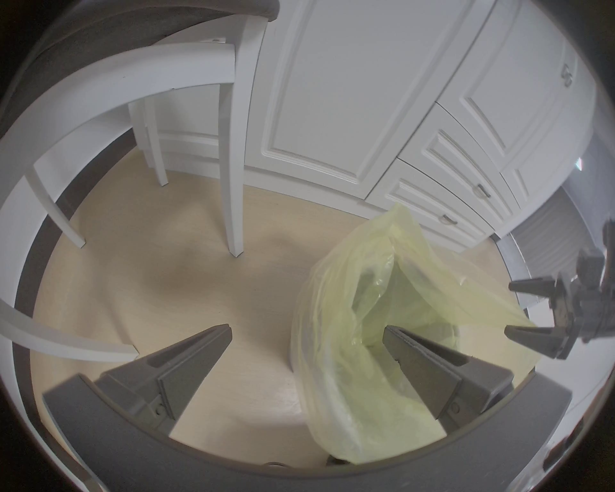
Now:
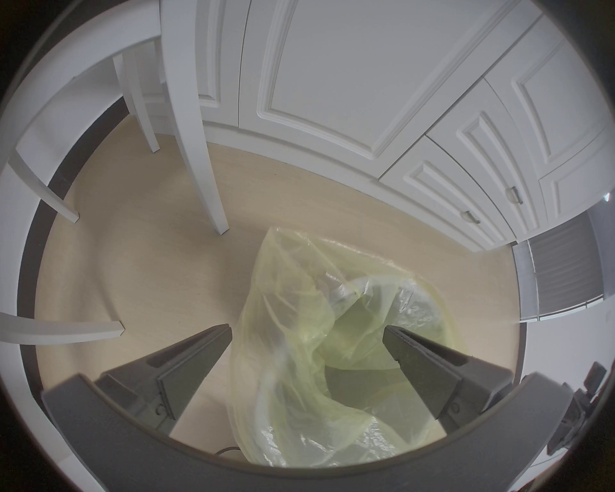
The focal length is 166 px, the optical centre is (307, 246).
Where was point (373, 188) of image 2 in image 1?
[360, 209]
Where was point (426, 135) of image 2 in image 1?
[398, 158]
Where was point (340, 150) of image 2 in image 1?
[331, 179]
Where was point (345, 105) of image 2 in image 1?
[333, 142]
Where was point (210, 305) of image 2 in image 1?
[231, 322]
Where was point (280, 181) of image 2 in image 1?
[282, 209]
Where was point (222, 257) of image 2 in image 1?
[239, 276]
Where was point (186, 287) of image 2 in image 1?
[206, 306]
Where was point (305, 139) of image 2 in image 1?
[301, 172]
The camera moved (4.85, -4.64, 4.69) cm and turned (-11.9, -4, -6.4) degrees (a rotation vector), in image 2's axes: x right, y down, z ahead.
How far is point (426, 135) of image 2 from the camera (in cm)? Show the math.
Match in image 1: (398, 158)
Lens distortion: too large to triangulate
Estimated depth ≈ 27.1 cm
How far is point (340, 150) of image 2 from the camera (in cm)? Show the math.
Match in image 1: (331, 179)
Lens distortion: too large to triangulate
Estimated depth ≈ 37.5 cm
